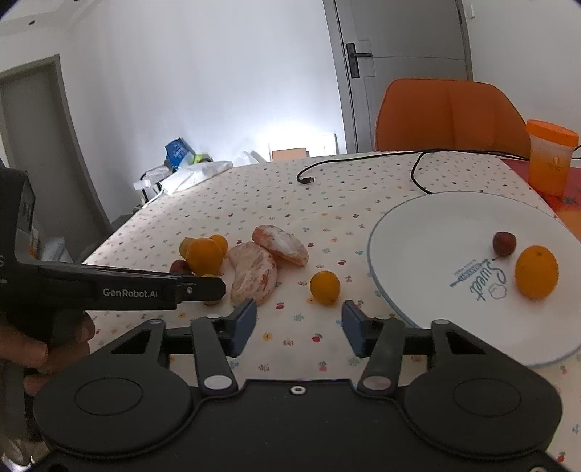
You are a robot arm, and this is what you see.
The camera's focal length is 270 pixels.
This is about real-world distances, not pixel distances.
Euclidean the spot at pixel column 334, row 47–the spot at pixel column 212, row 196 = 1.42 m.
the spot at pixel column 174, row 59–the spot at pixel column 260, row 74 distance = 0.70 m.
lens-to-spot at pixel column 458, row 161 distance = 0.42 m.
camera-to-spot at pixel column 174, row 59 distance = 1.50 m.
